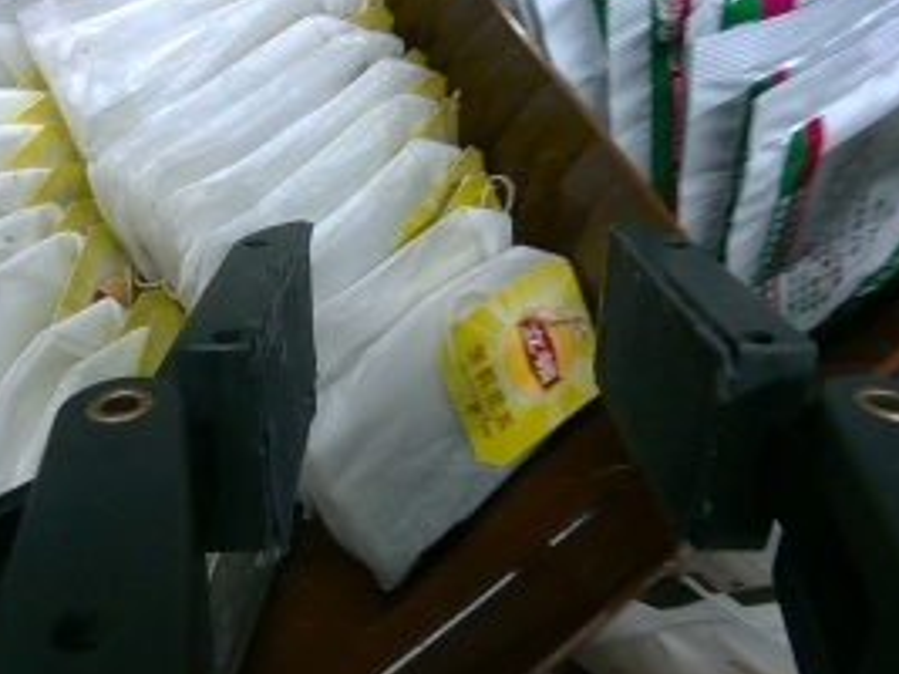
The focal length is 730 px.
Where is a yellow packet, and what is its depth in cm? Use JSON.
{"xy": [520, 352], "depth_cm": 12.2}
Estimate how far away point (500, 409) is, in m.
0.12
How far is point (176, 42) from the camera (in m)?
0.11
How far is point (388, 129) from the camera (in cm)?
12.0
